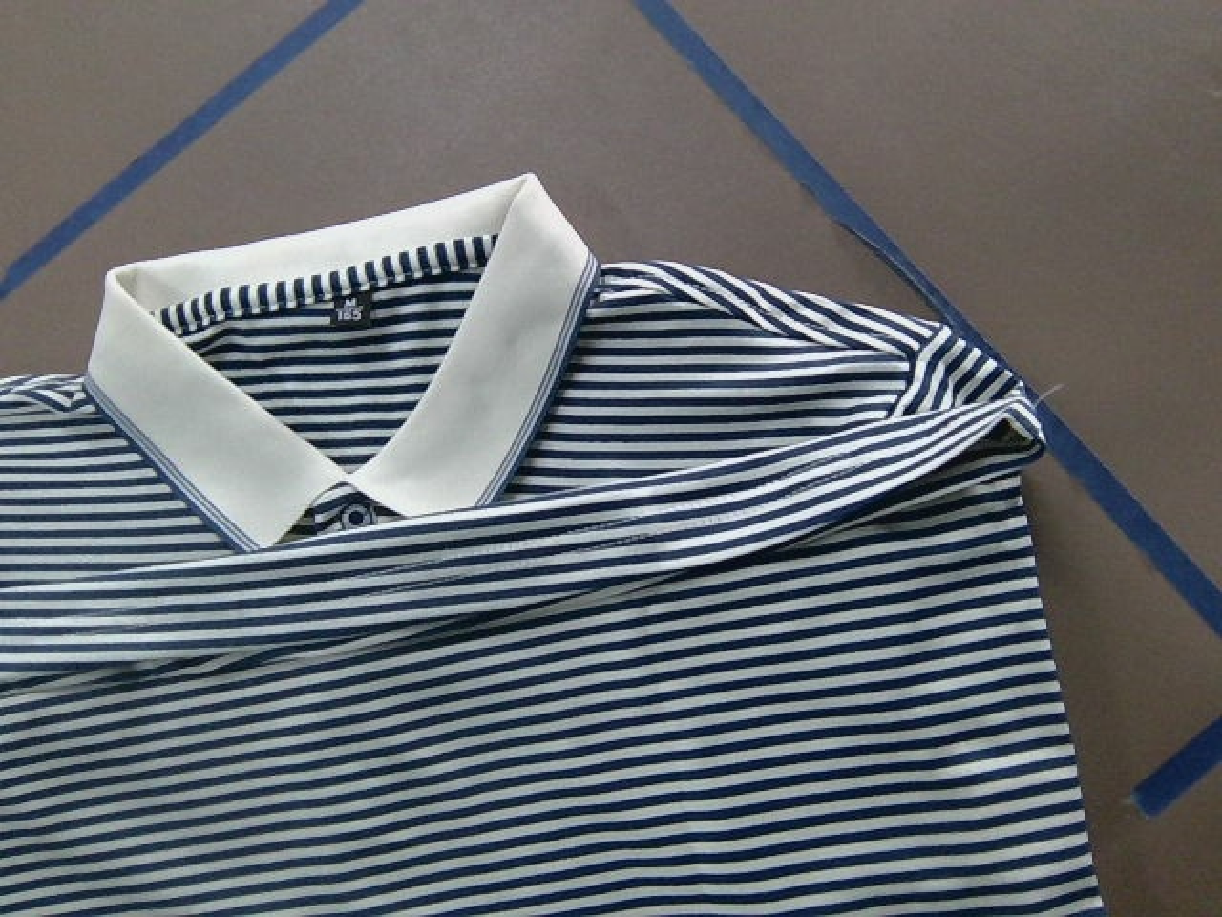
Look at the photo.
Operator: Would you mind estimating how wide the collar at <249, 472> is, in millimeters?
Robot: Close to 105mm.
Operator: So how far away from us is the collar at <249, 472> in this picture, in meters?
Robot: About 0.313m.
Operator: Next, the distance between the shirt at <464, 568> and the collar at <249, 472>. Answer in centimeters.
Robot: Straight line: 8.7cm.
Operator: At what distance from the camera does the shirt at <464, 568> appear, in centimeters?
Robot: Maybe 29.5cm.
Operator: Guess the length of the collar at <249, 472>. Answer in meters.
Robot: It measures roughly 0.169m.
